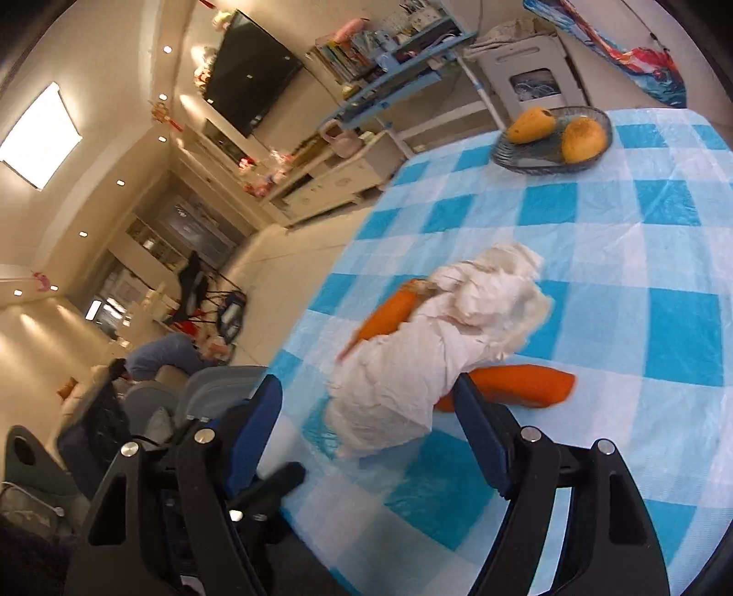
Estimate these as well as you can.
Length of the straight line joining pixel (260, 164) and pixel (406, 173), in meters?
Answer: The distance from pixel (260, 164) to pixel (406, 173) is 2.606 m.
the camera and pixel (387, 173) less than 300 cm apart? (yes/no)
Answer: Yes
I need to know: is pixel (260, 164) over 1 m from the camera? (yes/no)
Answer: Yes
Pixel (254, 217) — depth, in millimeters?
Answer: Looking through the camera, pixel (254, 217) is about 3801 mm away.
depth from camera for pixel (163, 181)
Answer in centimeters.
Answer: The depth of pixel (163, 181) is 364.7 cm.
